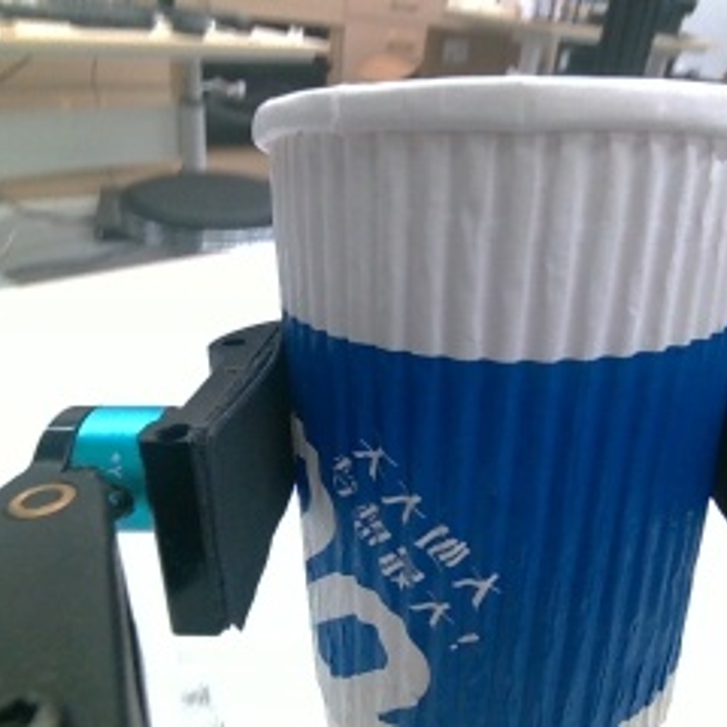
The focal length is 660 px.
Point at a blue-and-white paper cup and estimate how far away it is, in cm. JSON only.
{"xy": [513, 213], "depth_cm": 6.1}
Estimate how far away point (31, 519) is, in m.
0.062
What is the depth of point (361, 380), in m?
0.074
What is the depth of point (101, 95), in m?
1.838
